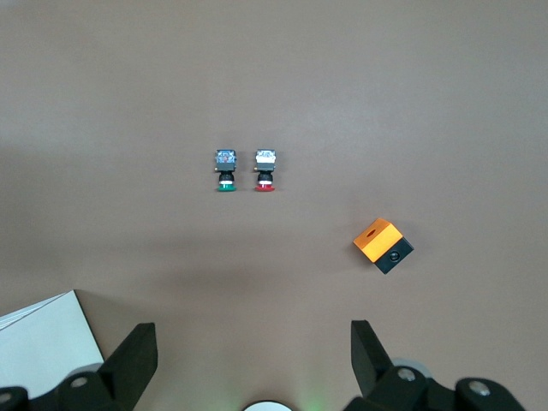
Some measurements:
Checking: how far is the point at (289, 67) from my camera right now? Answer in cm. 63
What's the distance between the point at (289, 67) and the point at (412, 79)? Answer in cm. 24
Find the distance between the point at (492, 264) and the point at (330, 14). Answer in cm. 59
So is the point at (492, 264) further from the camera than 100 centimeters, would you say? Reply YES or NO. NO
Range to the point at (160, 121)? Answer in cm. 65
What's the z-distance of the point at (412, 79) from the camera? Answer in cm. 63
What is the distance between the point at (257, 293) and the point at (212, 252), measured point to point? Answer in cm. 13
